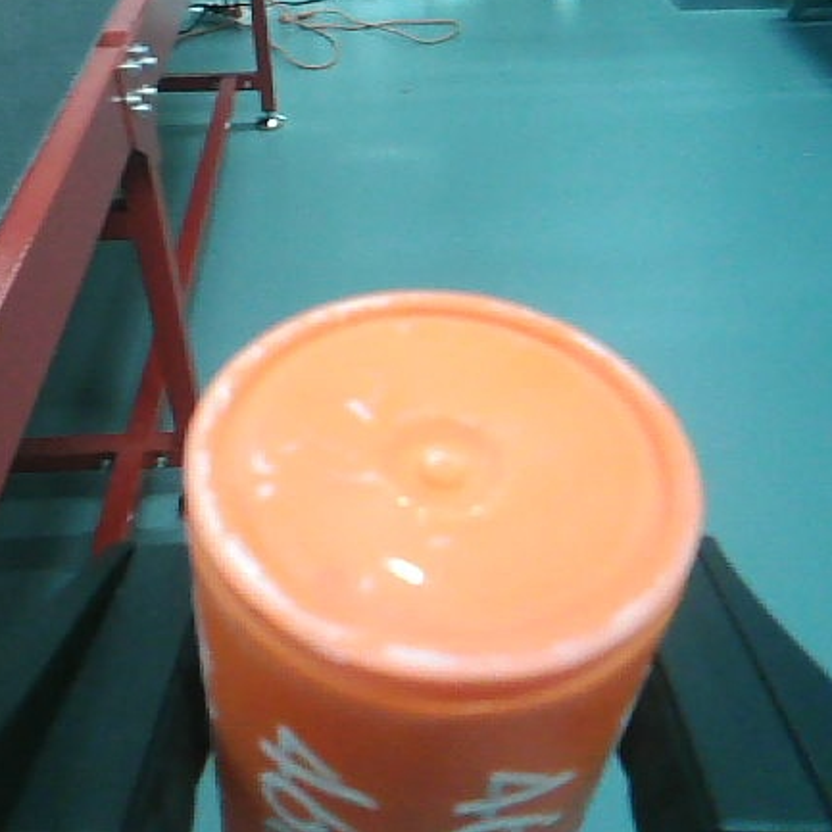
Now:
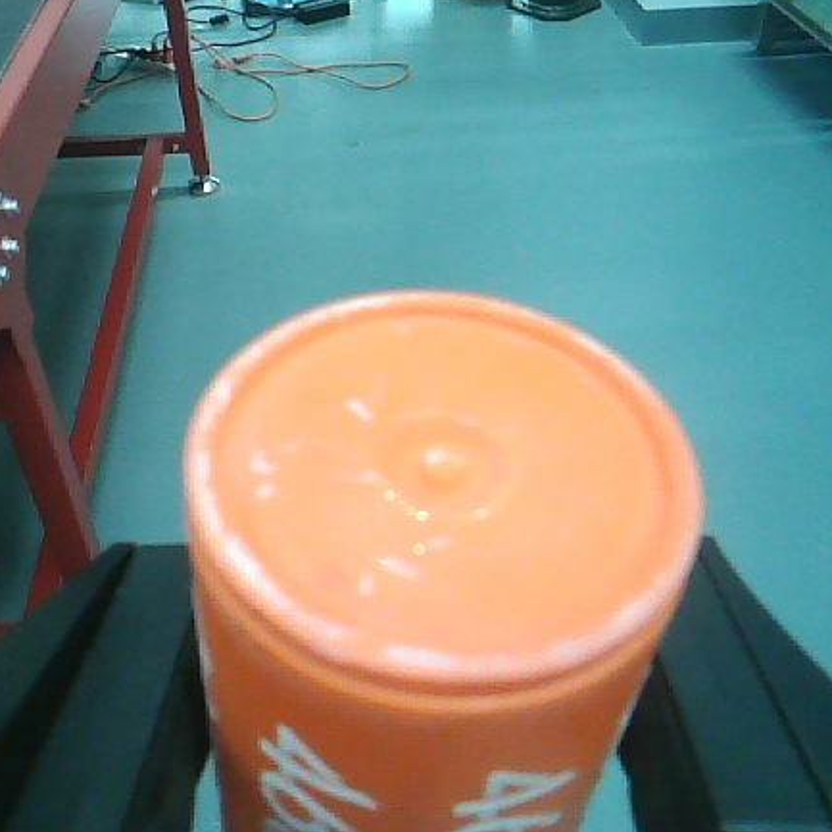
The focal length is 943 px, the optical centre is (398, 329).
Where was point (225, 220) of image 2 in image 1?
[288, 151]
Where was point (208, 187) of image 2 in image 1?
[273, 123]
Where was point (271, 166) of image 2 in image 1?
[332, 107]
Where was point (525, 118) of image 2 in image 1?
[567, 71]
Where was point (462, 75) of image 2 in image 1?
[509, 34]
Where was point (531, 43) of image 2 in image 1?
[575, 6]
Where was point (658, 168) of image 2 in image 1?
[688, 116]
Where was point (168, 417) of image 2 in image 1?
[240, 307]
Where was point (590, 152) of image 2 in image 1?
[626, 102]
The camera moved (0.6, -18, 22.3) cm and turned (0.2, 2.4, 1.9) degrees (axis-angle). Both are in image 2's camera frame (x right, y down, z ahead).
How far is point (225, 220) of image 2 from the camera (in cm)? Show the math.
Same point in image 1: (288, 151)
Lens distortion: small
Without the rotation = (288, 151) rotated by (-0.2, -2.4, -1.9) degrees = (242, 158)
Parallax in y = 158 - 220 = -62 px
Pixels from centre = 158 - 329 = -171 px
Depth = (focal length · move down - pixels from centre · move ahead) / parallax = (943 · (-18) - (-171) · 22.3) / (-62) = (-16974 - (-3813.3)) / (-62) = -13160.7 / (-62) = 212.3 cm
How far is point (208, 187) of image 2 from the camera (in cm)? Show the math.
Same point in image 1: (273, 123)
Lens distortion: small
Without the rotation = (273, 123) rotated by (-0.2, -2.4, -1.9) degrees = (226, 130)
Parallax in y = 130 - 187 = -57 px
Pixels from centre = 130 - 329 = -199 px
Depth = (focal length · move down - pixels from centre · move ahead) / parallax = (943 · (-18) - (-199) · 22.3) / (-57) = (-16974 - (-4437.7)) / (-57) = -12536.3 / (-57) = 219.9 cm
